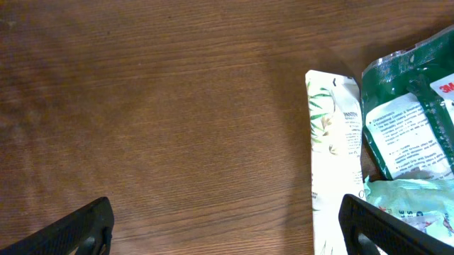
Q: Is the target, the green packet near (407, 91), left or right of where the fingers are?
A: Right
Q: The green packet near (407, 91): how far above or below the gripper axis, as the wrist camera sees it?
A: 6 millimetres up
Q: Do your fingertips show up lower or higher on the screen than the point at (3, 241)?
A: Higher
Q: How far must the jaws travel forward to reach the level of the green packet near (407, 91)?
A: 144 millimetres
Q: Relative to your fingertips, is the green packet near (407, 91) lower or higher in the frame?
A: Higher
